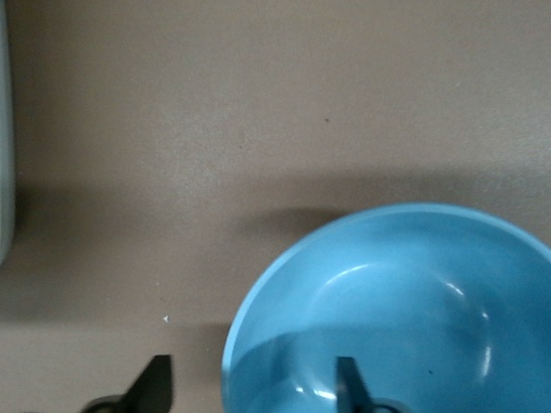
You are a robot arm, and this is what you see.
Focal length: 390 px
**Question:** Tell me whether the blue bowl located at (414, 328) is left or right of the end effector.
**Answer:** right

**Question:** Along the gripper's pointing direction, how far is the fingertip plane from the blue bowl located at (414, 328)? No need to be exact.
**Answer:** 0.02 m

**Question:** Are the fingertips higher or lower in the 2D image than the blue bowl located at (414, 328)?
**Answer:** lower

